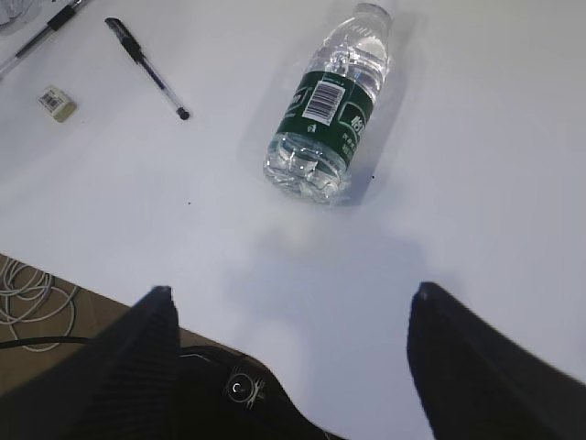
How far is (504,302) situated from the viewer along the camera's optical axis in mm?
307

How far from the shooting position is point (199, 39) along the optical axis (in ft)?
1.44

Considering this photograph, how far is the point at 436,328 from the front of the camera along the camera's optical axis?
3.87 inches

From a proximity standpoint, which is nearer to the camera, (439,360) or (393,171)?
(439,360)

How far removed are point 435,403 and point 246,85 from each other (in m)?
0.35

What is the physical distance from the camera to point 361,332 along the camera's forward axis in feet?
1.04

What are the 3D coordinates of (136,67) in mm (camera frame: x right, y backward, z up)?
(-154, -440, 131)

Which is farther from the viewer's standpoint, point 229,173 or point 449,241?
point 229,173

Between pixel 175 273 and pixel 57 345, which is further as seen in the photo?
pixel 57 345

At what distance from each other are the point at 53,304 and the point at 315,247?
1103 millimetres

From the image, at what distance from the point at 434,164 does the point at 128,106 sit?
0.28 meters

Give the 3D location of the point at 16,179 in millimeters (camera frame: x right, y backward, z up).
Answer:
(-259, -421, 21)

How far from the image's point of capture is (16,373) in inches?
46.55

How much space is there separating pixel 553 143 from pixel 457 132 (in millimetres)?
68

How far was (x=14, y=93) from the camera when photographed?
1.507ft

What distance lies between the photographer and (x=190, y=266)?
0.36 m

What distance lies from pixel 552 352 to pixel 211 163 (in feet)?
0.94

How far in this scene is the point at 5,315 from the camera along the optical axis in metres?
1.22

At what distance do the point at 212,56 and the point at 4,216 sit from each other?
24.0 centimetres

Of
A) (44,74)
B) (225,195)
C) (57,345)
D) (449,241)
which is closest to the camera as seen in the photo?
(449,241)

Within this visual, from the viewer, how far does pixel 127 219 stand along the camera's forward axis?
1.260 ft

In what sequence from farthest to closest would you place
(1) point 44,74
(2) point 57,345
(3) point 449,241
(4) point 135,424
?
(2) point 57,345 → (1) point 44,74 → (3) point 449,241 → (4) point 135,424

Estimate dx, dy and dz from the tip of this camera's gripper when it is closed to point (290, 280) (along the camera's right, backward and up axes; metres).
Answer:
(-0.002, -0.219, -0.034)

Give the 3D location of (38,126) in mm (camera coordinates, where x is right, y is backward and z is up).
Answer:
(-247, -438, 74)

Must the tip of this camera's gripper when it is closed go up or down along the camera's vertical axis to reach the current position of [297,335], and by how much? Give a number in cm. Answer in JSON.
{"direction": "down", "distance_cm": 7.1}

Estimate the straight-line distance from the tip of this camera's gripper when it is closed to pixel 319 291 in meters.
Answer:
0.22

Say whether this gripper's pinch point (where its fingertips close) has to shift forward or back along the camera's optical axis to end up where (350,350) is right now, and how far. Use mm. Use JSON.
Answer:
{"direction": "forward", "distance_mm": 194}
